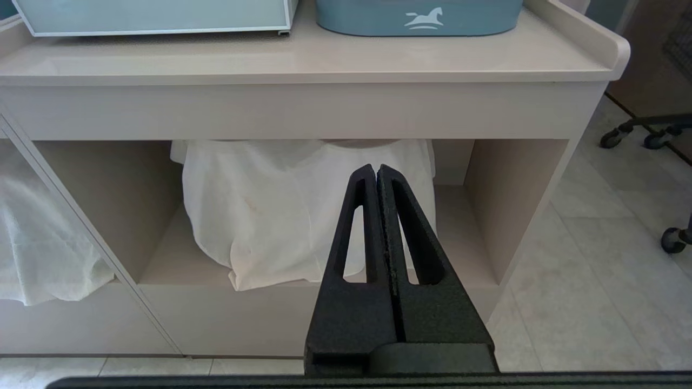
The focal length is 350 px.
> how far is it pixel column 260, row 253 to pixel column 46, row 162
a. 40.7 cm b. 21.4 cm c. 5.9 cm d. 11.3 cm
a
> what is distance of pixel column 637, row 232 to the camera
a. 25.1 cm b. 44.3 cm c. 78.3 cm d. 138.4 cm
d
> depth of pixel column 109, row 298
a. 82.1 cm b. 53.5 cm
a
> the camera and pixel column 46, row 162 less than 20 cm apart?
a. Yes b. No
b
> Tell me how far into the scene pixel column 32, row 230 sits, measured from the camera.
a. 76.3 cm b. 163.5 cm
a
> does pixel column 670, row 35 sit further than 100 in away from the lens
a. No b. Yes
a
